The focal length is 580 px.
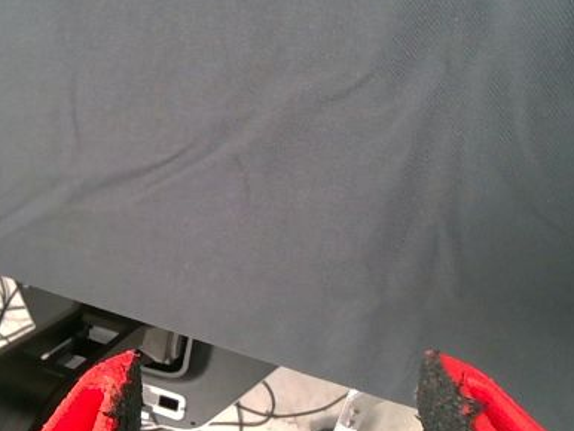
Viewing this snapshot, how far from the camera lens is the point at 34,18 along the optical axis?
0.230 metres

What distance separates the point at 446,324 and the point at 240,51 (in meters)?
0.140

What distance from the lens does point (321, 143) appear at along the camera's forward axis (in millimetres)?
229

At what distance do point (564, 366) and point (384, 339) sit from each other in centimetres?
7.2

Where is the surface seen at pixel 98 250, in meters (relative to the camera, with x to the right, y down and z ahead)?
(-0.089, 0.017, 0.265)

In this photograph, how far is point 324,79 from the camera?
220mm

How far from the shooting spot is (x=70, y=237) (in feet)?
0.870

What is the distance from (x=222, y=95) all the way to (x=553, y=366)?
0.174 m

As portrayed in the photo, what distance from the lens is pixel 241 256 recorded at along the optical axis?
0.253 meters

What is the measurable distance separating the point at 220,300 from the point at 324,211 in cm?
6.6

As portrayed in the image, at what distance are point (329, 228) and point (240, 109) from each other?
2.39 inches

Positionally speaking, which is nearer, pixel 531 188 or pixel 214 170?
pixel 531 188

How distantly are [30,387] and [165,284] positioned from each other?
37.1cm

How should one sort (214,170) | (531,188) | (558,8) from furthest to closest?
(214,170), (531,188), (558,8)

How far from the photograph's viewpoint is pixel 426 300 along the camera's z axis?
0.800 feet

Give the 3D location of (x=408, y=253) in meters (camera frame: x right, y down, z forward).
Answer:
(0.048, 0.016, 0.238)

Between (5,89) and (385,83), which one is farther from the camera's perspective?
(5,89)

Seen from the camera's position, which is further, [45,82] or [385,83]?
[45,82]

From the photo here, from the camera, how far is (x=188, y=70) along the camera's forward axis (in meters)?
0.228

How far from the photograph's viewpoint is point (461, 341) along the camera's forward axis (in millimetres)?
247

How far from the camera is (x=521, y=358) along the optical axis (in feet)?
0.801

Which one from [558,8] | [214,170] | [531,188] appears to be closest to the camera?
[558,8]

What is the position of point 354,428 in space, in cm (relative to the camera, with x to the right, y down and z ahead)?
(15.1, 48.1, 129.3)
